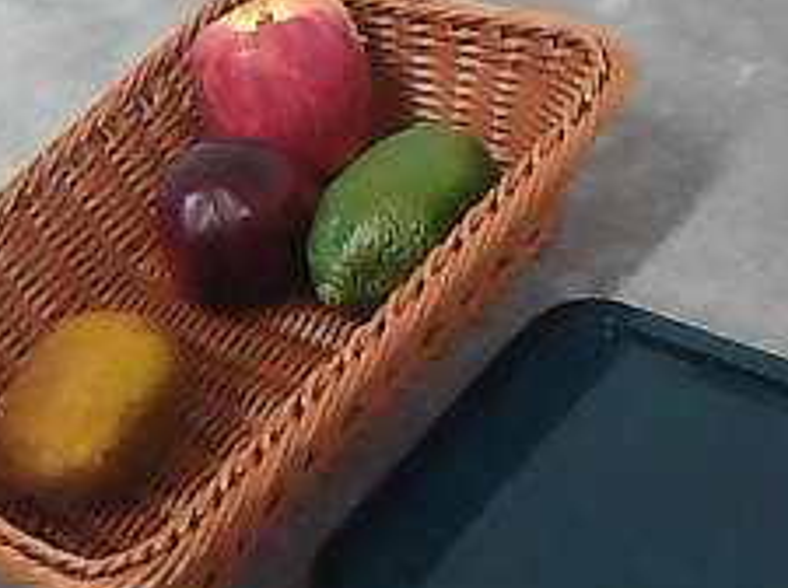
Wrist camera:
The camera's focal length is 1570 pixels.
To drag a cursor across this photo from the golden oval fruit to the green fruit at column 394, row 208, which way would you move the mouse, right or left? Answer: right
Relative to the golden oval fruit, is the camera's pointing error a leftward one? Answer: no
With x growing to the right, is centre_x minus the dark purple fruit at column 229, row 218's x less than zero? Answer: no
